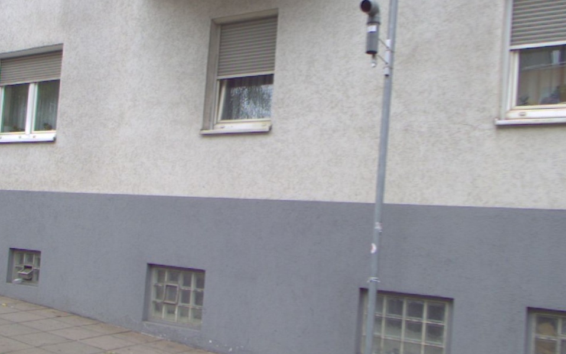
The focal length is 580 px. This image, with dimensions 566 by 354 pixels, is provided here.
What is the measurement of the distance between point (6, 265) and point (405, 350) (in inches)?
235

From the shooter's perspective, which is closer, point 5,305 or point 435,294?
point 435,294

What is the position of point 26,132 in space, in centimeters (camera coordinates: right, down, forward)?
(-391, -65, 873)

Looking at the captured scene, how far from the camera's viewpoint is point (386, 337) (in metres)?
5.80

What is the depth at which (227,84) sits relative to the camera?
7282mm

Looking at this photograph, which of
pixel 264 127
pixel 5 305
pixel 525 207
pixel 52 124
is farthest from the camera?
pixel 52 124

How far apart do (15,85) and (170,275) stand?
4246 millimetres

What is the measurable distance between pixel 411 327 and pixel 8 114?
7242 mm

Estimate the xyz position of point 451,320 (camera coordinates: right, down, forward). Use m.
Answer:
(1.58, 1.29, 5.49)

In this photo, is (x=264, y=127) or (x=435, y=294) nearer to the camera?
(x=435, y=294)

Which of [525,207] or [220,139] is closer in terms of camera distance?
[525,207]

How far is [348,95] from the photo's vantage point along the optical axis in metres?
6.23

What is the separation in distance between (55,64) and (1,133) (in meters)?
1.55

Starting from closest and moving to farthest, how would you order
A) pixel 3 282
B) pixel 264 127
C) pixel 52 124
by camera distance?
pixel 264 127, pixel 3 282, pixel 52 124

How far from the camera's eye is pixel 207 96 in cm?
709

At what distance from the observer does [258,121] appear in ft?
22.6

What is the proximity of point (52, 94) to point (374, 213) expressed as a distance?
5.75m

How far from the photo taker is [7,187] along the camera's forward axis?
8.57 metres

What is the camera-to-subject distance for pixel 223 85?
7.35 metres

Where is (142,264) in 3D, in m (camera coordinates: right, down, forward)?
(-1.77, 1.06, 7.17)

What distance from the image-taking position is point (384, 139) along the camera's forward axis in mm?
5651

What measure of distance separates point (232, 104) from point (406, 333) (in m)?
3.48

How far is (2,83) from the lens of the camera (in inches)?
361
